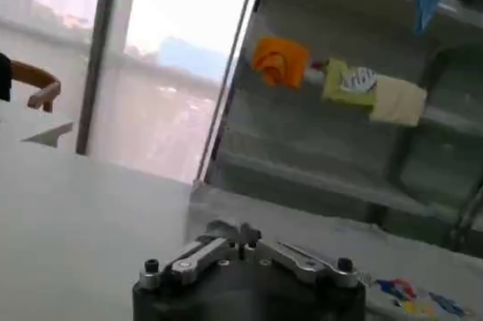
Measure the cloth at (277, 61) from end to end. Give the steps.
Actual size ≈ 17.5 cm
Edge pixels: (254, 55), (304, 69)
Size in the image = √((304 - 254)² + (69 - 55)²) = 52 px
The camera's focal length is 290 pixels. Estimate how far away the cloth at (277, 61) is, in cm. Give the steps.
Distance = focal length × actual size / size in the image = 290 × 17.5 / 52 = 97.6 cm
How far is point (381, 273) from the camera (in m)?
0.42
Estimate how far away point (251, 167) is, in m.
1.07
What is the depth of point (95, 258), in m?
0.28
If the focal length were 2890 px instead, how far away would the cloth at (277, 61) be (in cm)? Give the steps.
Distance = focal length × actual size / size in the image = 2890 × 17.5 / 52 = 972.6 cm
